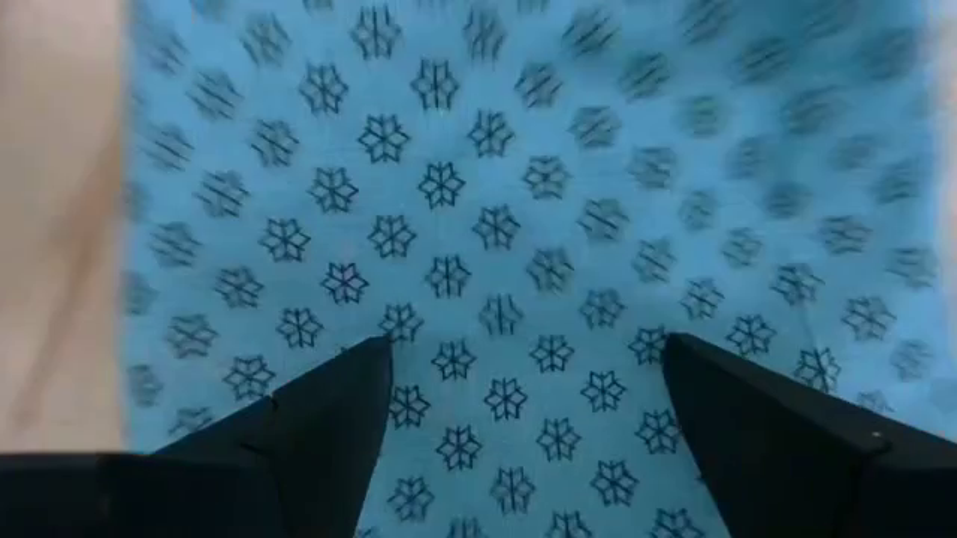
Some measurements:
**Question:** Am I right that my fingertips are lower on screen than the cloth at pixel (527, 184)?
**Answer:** yes

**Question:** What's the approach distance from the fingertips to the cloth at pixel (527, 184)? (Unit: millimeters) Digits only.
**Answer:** 13

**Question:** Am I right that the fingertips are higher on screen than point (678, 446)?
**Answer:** yes

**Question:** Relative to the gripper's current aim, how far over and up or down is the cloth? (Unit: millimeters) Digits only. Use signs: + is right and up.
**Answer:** 0, 36

